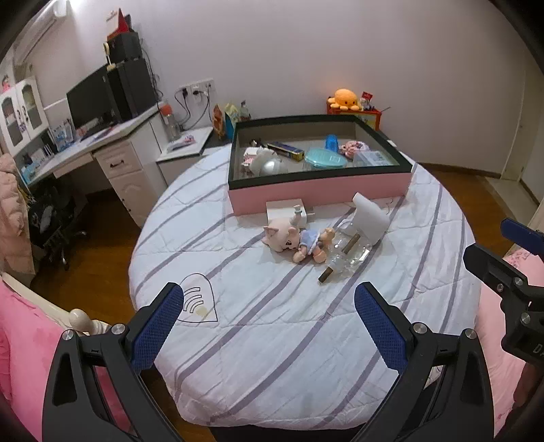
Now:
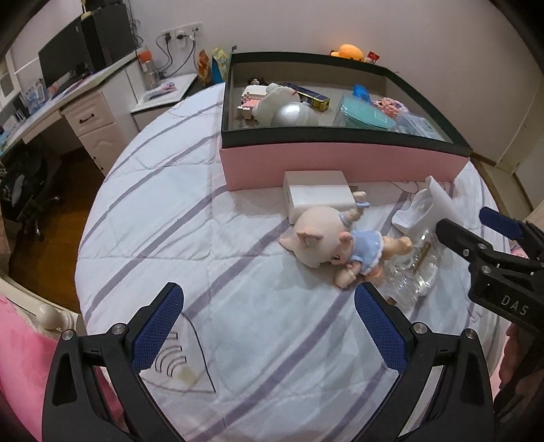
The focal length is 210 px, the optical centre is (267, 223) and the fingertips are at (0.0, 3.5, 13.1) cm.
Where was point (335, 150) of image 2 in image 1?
[297, 186]
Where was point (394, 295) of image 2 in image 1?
[330, 265]
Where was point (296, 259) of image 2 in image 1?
[270, 248]
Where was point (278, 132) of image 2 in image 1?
[258, 180]
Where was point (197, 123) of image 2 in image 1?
[216, 175]
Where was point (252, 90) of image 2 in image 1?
[250, 152]
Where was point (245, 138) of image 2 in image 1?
[242, 184]
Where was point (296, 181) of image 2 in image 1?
[271, 206]
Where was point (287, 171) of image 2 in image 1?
[267, 201]
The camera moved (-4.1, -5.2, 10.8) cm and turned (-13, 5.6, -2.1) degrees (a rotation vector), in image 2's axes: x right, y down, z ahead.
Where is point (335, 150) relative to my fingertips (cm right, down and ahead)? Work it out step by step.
In image 1: (297, 186)
Lens distortion: too large to triangulate
Depth by eye ~ 14.7 cm
Right of the camera ~ 5.2 cm
Down from the camera ~ -5.6 cm
Offset = (right, down, depth) - fingertips = (5.2, -5.6, 14.7) - (0.0, 3.5, 13.1) = (5.2, -9.1, 1.6) cm
Is that point where the fingertips would close? no
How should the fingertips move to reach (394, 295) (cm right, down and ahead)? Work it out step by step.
In image 1: (330, 265)
Lens distortion: too large to triangulate
Depth by eye ~ 11.6 cm
Right of the camera ~ 8.5 cm
Down from the camera ~ 4.8 cm
Offset = (right, down, depth) - fingertips = (8.5, 4.8, 11.6) - (0.0, 3.5, 13.1) = (8.5, 1.3, -1.5) cm
Is that point where the fingertips would close? no
